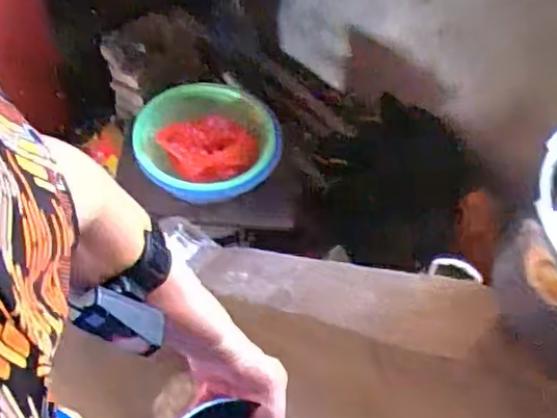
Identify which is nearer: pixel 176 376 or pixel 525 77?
pixel 176 376

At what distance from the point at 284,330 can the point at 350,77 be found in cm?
108.3

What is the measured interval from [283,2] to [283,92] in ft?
0.858

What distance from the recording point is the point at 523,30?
5.048 feet

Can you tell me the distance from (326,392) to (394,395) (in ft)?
0.377

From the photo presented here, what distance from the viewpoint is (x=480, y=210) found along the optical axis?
1461mm

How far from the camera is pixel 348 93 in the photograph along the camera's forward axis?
1843mm

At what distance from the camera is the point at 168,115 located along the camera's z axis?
4.412 feet

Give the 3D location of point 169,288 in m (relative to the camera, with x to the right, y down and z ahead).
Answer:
(-0.092, 0.067, 0.541)

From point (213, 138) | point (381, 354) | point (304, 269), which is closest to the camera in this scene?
point (381, 354)

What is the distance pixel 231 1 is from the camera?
198.9 centimetres

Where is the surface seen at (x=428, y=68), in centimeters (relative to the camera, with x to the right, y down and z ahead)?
(39.5, -37.1, 171.8)

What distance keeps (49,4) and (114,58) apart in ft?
0.692

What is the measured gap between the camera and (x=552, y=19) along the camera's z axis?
57.93 inches

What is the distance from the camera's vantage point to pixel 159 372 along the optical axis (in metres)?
1.377

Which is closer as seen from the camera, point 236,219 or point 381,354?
point 381,354

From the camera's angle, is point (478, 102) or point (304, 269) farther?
point (478, 102)

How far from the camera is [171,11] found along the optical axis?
71.77 inches

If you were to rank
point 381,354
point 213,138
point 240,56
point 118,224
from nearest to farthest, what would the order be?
point 118,224 → point 381,354 → point 213,138 → point 240,56

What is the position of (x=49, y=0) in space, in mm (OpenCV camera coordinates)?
(-582, -529, 1619)

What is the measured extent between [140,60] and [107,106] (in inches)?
6.54

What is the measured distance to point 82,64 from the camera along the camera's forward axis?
5.369ft

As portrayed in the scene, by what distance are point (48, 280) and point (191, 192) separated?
38.86 inches
